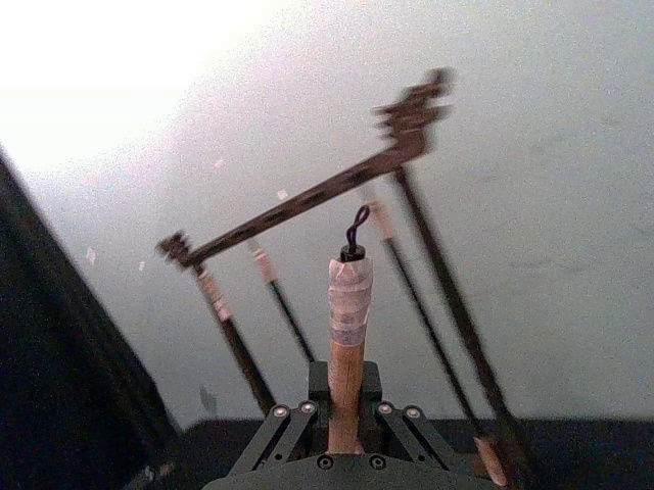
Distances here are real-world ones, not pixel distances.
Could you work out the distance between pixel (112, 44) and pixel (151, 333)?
59.0 cm.
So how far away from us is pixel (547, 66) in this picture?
33.1 cm.
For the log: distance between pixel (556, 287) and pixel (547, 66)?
20.5 cm.
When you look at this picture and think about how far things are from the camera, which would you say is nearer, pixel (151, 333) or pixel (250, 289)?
Pixel (250, 289).
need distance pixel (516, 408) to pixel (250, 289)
40.9 cm.
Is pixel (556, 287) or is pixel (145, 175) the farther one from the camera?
Pixel (145, 175).
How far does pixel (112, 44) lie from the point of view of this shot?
60.8 cm.
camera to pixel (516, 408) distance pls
46.8 cm.
